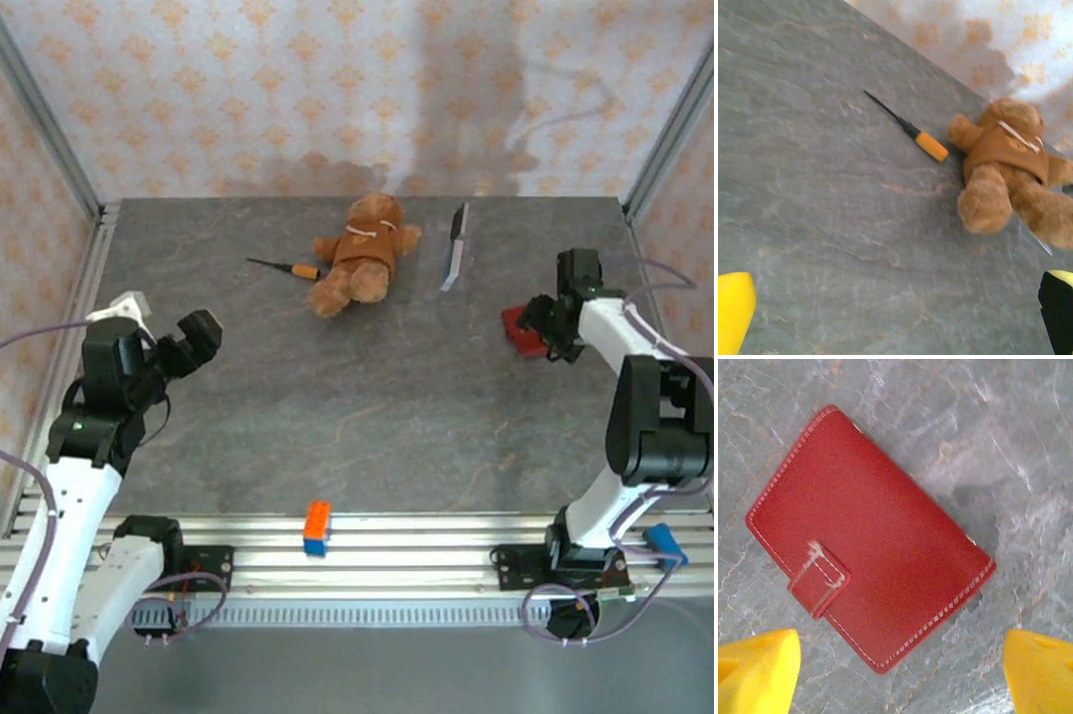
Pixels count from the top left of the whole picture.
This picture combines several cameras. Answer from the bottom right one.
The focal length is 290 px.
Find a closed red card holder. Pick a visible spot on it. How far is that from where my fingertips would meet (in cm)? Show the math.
Where the fingertips would meet: at (901, 642), depth: about 9.3 cm
Closed red card holder: at (868, 536), depth: about 12.8 cm
Forward = object depth - fingertip depth = 12.8 - 9.3 = 3.5 cm
Right of the fingertips: about -1.5 cm
Down from the fingertips: about -3.4 cm
Total distance = sqrt(forward^2 + right^2 + down^2) = sqrt(3.5^2 + (-1.5)^2 + (-3.4)^2) = 5.1 cm
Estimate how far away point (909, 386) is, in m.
0.136
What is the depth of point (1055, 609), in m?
0.130
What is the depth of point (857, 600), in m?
0.131
